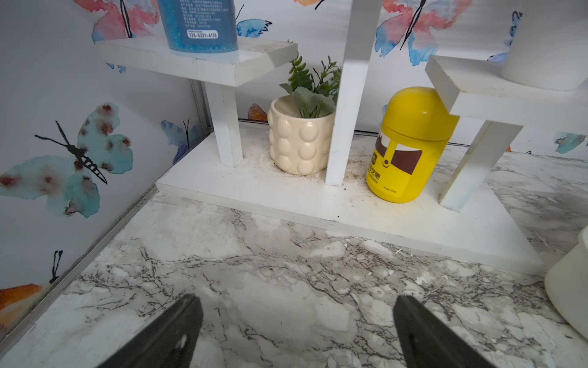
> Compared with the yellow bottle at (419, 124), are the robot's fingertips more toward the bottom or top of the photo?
Bottom.
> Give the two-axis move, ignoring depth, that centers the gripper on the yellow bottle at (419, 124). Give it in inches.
Right 4.9 in and up 1.9 in.
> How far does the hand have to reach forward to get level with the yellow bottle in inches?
5.9 in.
